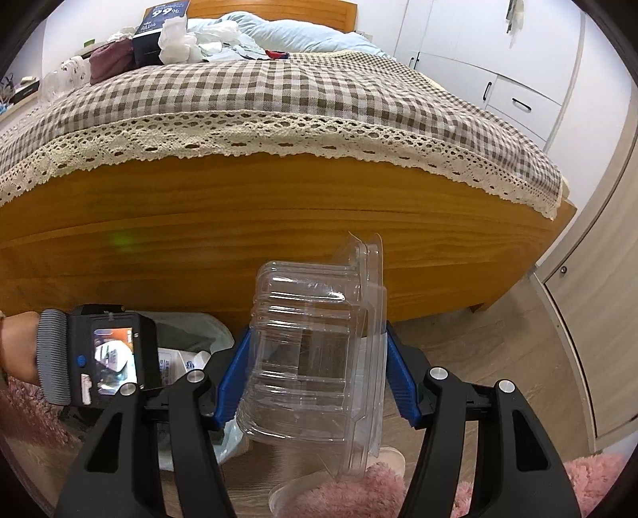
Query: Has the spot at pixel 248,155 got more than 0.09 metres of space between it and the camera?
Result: yes
